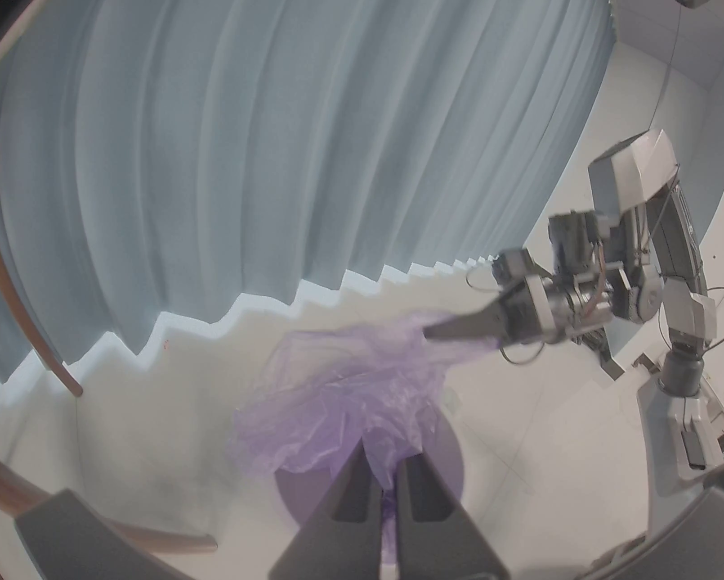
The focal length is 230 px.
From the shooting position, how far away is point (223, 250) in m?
0.489

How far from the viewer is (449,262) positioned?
1.290 metres

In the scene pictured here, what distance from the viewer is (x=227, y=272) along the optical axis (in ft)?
1.755

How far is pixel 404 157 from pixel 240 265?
0.559 metres

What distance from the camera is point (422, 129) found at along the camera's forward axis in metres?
0.595

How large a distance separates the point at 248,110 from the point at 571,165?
100.52 inches

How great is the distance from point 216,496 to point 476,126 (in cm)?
121.9

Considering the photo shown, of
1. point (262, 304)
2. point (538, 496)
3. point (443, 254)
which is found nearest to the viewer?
point (538, 496)

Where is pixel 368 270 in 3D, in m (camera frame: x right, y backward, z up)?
(0.022, -0.876, 0.072)

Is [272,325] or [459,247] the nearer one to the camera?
[272,325]

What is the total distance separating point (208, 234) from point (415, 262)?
0.892 metres

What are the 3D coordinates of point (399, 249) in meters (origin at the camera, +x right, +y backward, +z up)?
(0.157, -0.964, 0.172)

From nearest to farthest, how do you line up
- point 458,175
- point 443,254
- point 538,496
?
point 538,496 < point 458,175 < point 443,254

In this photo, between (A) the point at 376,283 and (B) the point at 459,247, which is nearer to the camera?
(A) the point at 376,283

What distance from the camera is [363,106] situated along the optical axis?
1.597 ft

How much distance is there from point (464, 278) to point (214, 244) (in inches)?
47.51

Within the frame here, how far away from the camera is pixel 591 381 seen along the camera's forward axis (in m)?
0.785

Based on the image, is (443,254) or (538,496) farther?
(443,254)

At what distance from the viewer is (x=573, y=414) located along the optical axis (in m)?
0.580

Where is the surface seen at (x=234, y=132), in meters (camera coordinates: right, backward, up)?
(-0.246, -0.372, 0.299)

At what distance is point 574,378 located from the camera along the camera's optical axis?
0.770 meters

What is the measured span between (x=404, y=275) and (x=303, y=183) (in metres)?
0.684

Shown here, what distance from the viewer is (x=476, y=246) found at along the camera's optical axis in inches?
54.31
